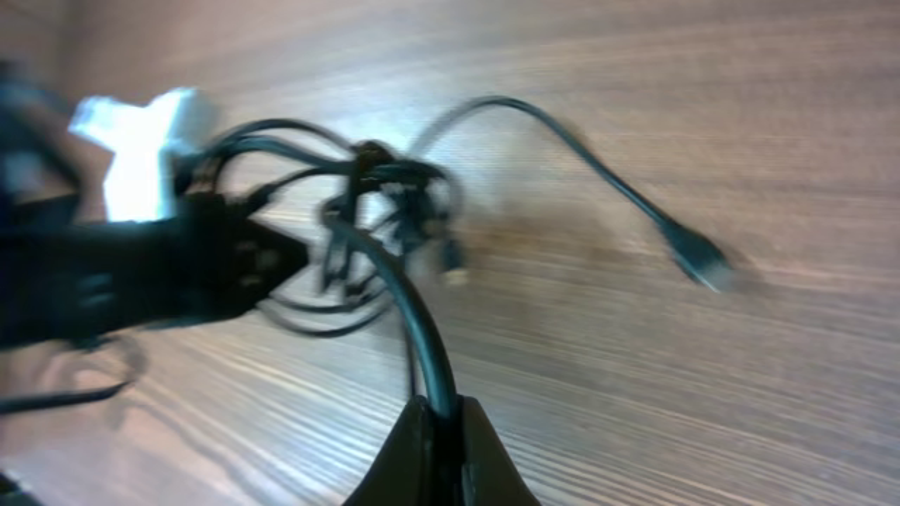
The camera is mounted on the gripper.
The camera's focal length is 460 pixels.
For my lab report, what is the width of the plug seen at column 698, row 255? [centimetres] Just the number.
2.3
How far off is the plug seen at column 698, row 255 from whoever took this picture? [centimetres] Just the number.
26.5
How long is the plug seen at column 698, row 255 in reality? [centimetres] Just the number.
4.9
